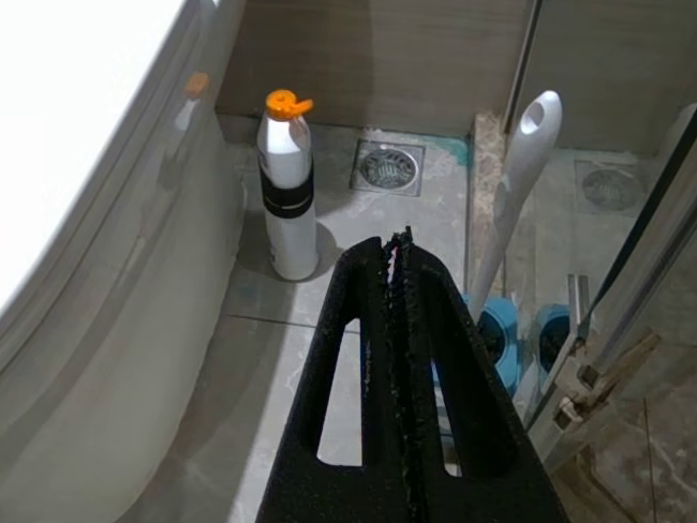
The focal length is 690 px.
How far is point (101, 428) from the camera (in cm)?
62.8
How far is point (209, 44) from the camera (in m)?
0.526
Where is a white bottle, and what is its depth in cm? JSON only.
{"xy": [285, 133], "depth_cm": 68.4}
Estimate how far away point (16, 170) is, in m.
0.396
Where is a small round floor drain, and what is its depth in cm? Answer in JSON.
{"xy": [385, 165], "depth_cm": 96.9}
